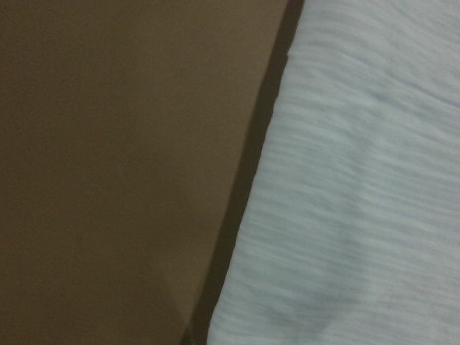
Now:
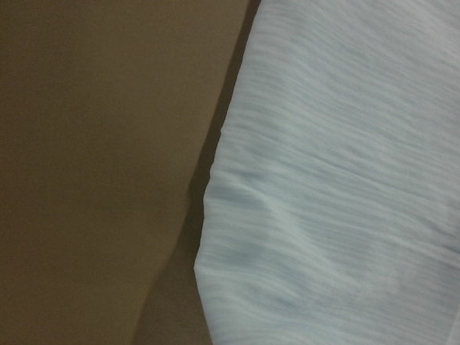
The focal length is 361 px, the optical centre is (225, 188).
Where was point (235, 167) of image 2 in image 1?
[309, 98]
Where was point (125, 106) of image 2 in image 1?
[162, 20]
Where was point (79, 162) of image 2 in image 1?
[105, 94]
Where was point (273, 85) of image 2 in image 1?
out of view
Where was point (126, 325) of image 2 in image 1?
[168, 306]
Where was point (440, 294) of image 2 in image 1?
out of view
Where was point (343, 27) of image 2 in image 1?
out of view
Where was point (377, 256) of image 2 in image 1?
out of view
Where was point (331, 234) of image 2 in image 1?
[437, 190]
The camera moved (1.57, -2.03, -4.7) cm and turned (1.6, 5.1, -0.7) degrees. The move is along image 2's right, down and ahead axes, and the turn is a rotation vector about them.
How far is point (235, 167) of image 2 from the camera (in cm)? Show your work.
Same point in image 1: (309, 98)
Lens distortion: small
Without the rotation = (309, 98) rotated by (-1.6, -5.1, 0.7) degrees = (276, 111)
Shift in y = 111 − 167 = -56 px
Pixels from centre = 111 − 188 = -77 px
Depth = (focal length × move down − pixels from centre × move ahead) / shift = (361 × (-2.03) − (-77) × (-4.7)) / (-56) = (-732.83 − 361.9) / (-56) = -1094.73 / (-56) = 19.5 cm
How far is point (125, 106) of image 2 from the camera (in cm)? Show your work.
Same point in image 1: (162, 20)
Lens distortion: small
Without the rotation = (162, 20) rotated by (-1.6, -5.1, 0.7) degrees = (131, 28)
Shift in y = 28 − 106 = -78 px
Pixels from centre = 28 − 188 = -160 px
Depth = (focal length × move down − pixels from centre × move ahead) / shift = (361 × (-2.03) − (-160) × (-4.7)) / (-78) = (-732.83 − 752) / (-78) = -1484.83 / (-78) = 19.0 cm
